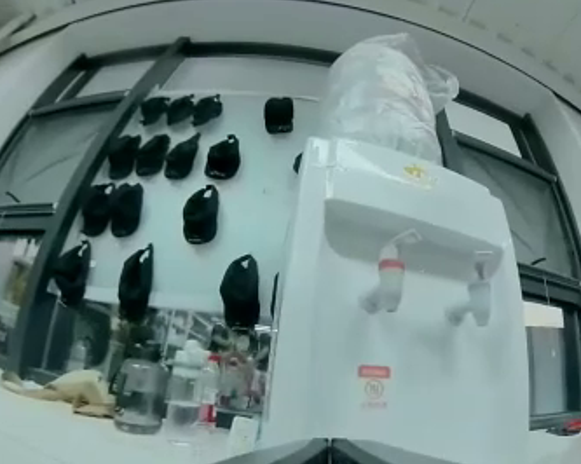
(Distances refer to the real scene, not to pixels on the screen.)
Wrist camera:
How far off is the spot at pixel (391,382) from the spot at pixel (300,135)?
1284 mm

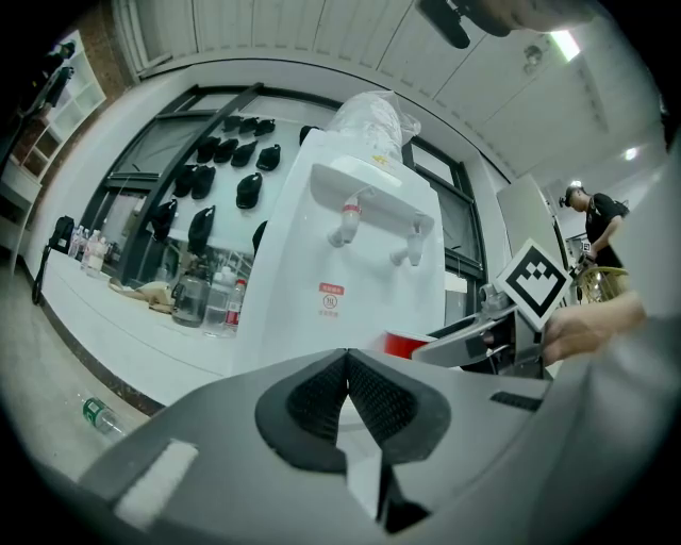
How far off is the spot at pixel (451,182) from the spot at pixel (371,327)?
2128 mm

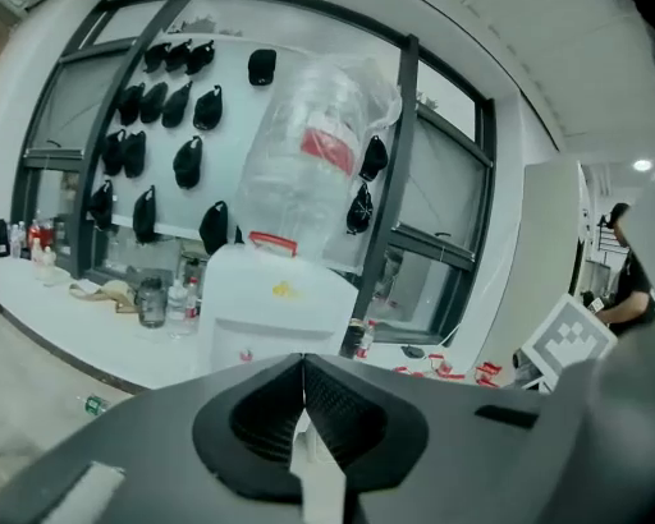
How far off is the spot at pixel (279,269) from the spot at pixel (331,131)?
289 mm

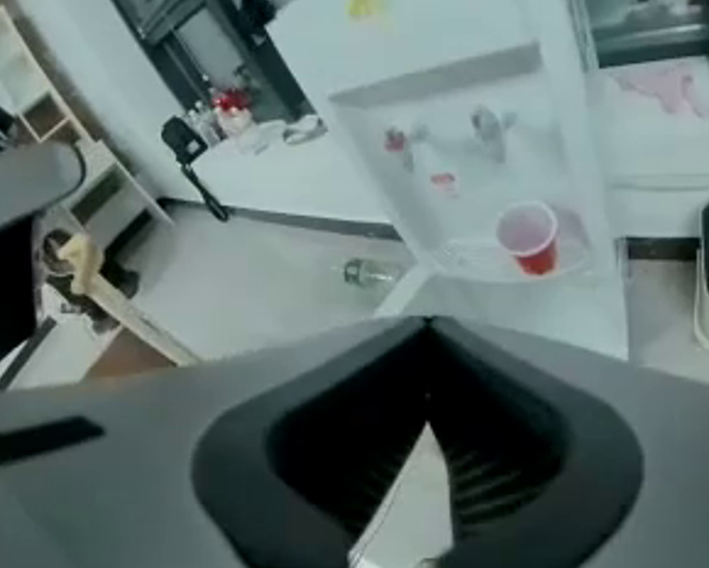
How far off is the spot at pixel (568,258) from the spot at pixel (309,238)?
1312 mm

